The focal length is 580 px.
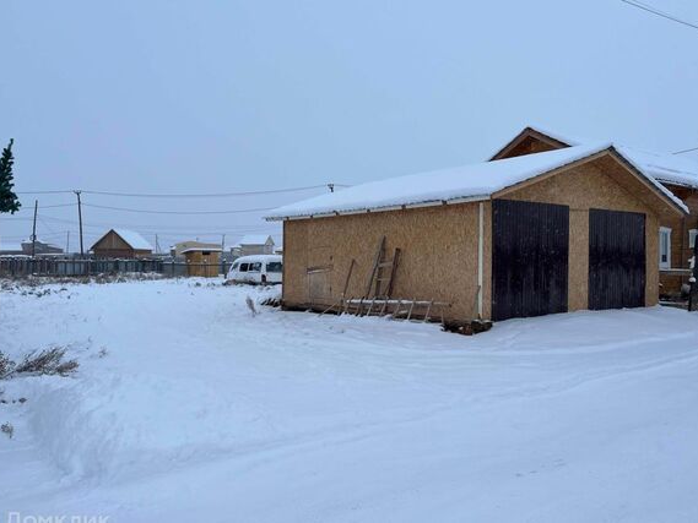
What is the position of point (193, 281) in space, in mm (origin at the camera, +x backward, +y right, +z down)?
(-33212, -8932, 1125)

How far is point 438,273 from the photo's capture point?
12.9 m

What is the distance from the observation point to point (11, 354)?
8.44m

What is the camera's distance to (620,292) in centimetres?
1479

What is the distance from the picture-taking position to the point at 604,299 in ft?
47.1

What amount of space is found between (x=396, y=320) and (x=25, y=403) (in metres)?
8.08

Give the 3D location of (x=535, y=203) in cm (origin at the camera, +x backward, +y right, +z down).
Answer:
(-1265, 400, -124)

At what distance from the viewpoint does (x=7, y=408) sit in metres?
5.96

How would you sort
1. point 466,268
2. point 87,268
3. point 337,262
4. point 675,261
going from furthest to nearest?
1. point 87,268
2. point 675,261
3. point 337,262
4. point 466,268

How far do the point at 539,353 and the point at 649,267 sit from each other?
8.09 meters

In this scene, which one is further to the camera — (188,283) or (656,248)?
(188,283)

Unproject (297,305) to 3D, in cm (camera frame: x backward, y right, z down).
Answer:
(-1679, -149, 127)

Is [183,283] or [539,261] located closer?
[539,261]

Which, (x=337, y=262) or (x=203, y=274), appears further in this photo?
(x=203, y=274)

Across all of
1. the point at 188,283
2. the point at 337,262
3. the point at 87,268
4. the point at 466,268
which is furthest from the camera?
the point at 87,268

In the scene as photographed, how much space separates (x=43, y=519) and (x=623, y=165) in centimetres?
1359

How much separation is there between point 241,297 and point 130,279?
17.2m

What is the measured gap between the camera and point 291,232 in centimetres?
1754

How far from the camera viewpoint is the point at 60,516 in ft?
12.2

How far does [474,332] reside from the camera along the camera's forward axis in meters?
11.4

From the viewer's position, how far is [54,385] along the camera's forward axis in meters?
6.46

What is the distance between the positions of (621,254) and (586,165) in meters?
2.58

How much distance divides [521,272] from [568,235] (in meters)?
1.97
